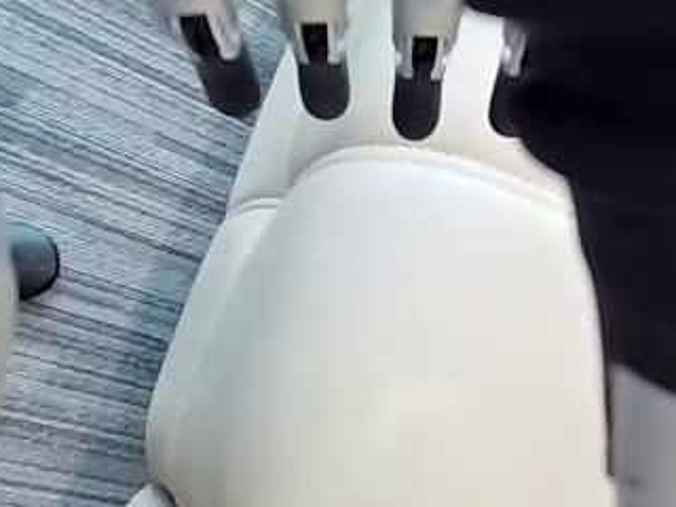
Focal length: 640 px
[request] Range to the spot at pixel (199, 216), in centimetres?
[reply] 60.8 centimetres
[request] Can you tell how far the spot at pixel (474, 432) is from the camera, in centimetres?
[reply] 25.2 centimetres
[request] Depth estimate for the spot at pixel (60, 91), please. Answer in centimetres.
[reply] 57.3 centimetres
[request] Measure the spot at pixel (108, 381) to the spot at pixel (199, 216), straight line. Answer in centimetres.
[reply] 16.1 centimetres
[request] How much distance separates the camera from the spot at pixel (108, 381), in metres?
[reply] 0.570 metres
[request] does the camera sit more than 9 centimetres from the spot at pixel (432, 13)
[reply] yes
